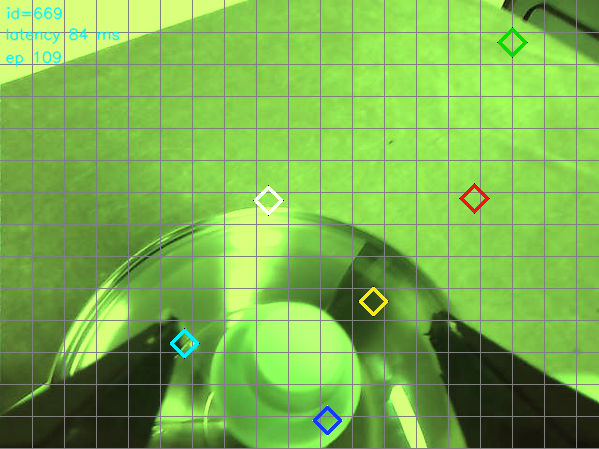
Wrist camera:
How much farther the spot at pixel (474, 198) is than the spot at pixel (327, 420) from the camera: 0.29 m.
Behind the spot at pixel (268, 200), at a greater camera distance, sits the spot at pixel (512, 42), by 0.22 m.
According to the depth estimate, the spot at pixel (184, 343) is 0.18 m from the camera.
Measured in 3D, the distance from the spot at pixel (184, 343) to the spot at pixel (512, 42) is 0.62 m.
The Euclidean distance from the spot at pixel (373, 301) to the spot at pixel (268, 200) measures 0.21 m.
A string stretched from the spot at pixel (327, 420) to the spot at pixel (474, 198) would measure 0.34 m.
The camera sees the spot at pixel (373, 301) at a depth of 0.19 m.
